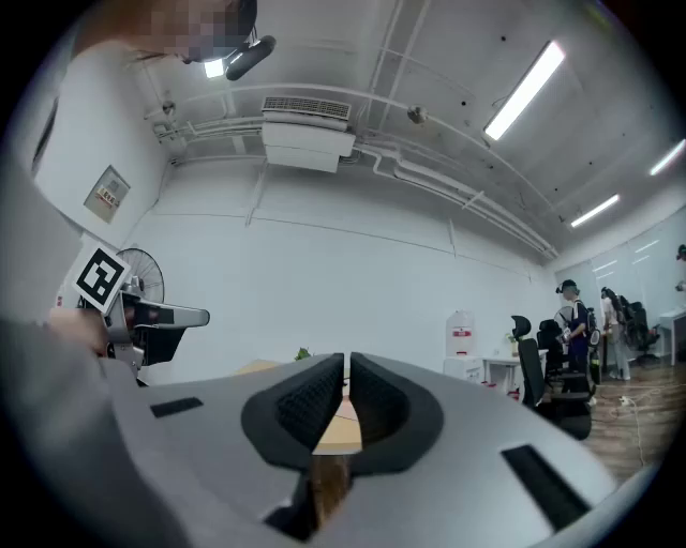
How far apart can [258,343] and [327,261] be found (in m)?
1.00

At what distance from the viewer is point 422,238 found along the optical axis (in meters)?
1.94

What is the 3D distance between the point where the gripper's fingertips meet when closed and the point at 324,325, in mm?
1392

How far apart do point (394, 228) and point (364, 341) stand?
4.416 ft

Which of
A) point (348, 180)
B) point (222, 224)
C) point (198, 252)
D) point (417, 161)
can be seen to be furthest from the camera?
point (348, 180)

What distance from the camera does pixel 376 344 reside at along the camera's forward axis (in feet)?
4.76

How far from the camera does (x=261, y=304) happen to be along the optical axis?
1.37 meters

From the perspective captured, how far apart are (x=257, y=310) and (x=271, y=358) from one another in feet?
1.44

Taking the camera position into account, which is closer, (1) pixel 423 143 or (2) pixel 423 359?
(2) pixel 423 359

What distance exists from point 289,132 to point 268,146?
0.31 m

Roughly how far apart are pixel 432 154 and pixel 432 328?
2.13 metres

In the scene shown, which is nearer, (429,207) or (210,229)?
(210,229)

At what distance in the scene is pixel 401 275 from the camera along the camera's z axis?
1715 millimetres

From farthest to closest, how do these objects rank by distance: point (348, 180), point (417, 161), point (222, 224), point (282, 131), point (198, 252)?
point (348, 180) > point (417, 161) > point (222, 224) > point (198, 252) > point (282, 131)

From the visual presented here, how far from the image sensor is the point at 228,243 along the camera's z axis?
4.811ft

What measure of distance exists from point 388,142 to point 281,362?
8.199ft

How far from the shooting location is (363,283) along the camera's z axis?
1.61 metres

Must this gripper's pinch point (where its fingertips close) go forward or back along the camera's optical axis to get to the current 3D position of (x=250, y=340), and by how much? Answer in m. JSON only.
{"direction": "forward", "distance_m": 1.148}

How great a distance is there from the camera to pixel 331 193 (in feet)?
6.23

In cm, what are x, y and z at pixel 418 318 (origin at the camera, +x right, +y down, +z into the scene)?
(75.2, 47.2, 160.1)

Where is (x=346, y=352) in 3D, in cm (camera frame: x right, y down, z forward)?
(-0.6, 71.6, 138.2)

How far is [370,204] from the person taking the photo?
194.7 cm

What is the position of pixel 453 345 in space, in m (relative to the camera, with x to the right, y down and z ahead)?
(1.121, 0.752, 1.445)

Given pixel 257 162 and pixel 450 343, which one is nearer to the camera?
pixel 450 343

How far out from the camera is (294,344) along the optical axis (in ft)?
4.34

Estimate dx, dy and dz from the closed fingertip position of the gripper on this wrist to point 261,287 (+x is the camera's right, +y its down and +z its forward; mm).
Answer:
(-803, 74, 1303)

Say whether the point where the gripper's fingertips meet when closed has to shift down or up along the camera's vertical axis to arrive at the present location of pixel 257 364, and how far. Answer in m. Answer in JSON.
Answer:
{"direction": "down", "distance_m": 0.647}
